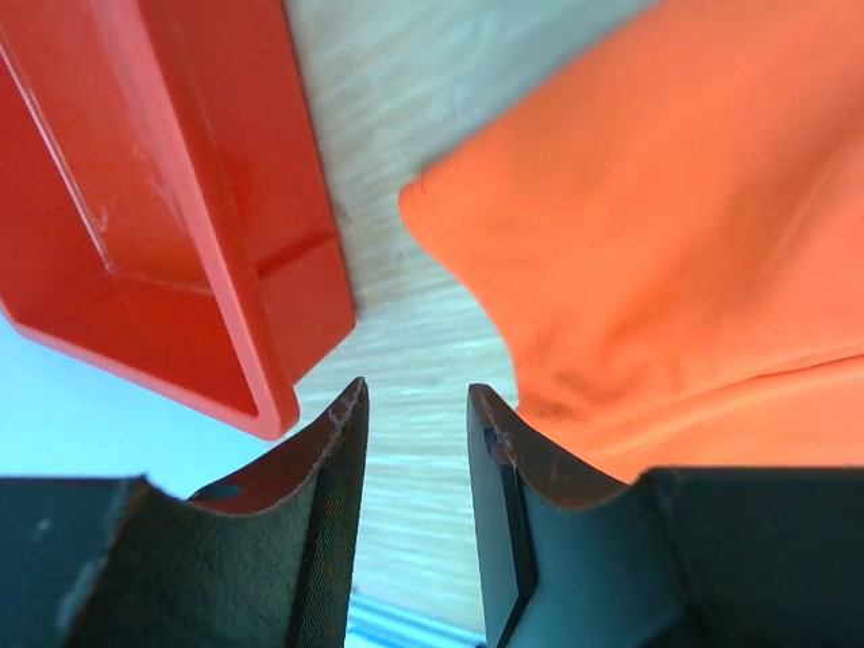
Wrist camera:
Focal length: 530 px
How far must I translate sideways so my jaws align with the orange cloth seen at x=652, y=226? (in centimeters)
right: 7.8
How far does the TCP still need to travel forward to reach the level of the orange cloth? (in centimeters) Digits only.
5.8
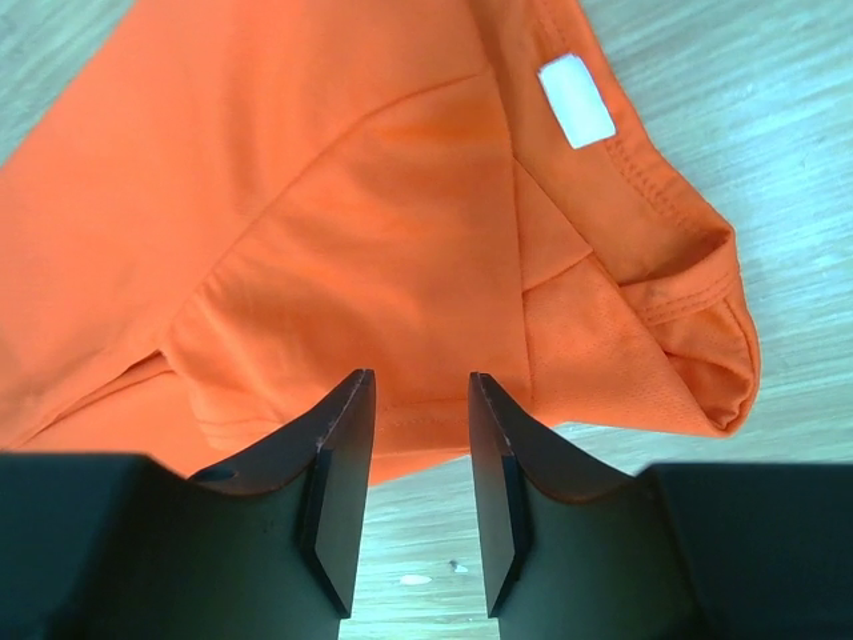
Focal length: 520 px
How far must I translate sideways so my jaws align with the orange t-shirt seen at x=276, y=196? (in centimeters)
left: 5.6
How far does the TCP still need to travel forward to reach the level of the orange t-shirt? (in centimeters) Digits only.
8.1
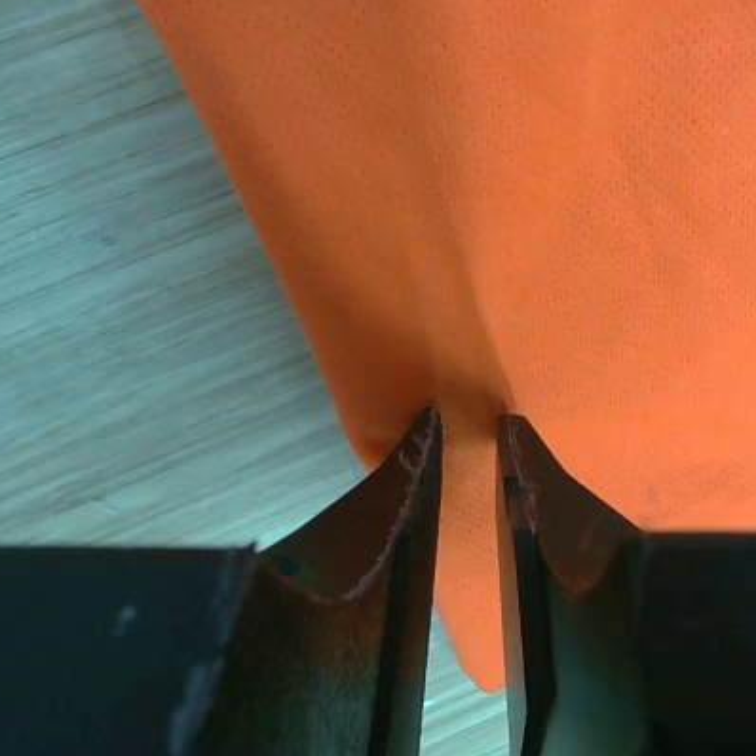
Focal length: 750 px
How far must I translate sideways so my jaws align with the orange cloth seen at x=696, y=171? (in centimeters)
right: 4.3
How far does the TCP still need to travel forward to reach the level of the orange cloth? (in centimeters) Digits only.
3.1
